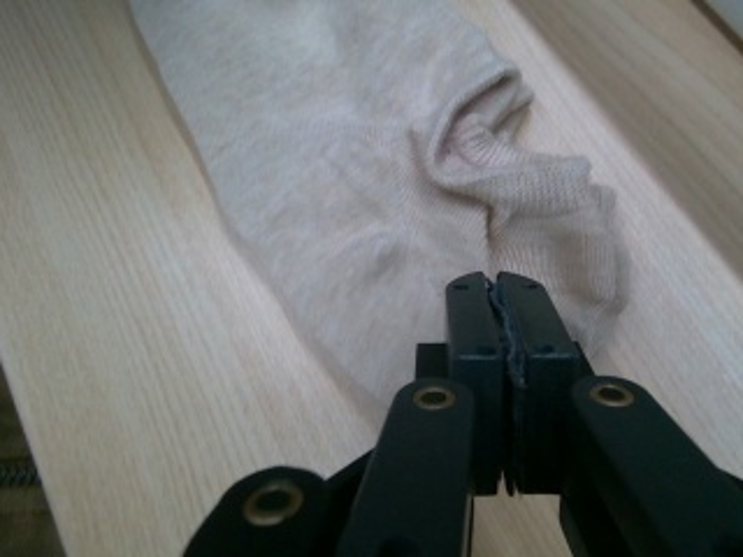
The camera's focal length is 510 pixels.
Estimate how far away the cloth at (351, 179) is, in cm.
14.4
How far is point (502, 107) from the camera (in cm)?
13.8
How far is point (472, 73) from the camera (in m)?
0.136
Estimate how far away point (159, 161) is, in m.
0.147
